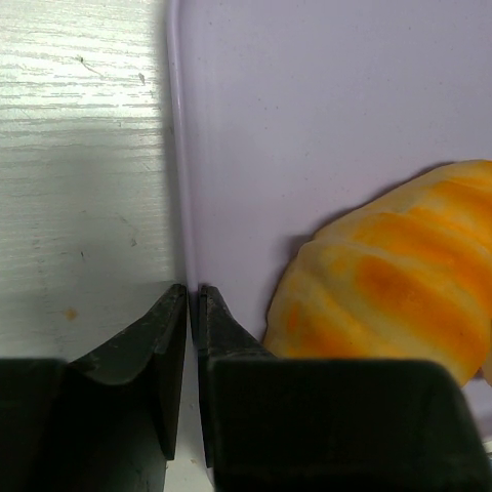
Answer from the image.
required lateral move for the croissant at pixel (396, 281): Right.
